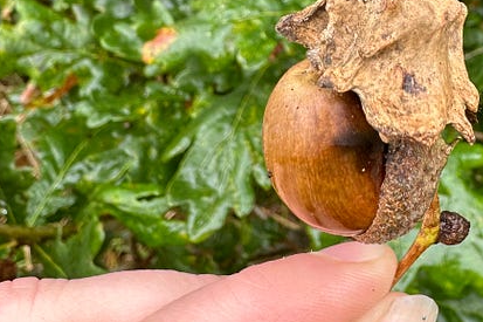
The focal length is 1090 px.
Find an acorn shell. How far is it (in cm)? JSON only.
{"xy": [323, 153], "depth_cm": 14.1}
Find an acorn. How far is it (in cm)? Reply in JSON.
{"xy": [372, 109], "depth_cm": 14.1}
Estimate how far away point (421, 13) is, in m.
0.14
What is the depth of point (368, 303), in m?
0.17
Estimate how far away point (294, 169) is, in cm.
14.3
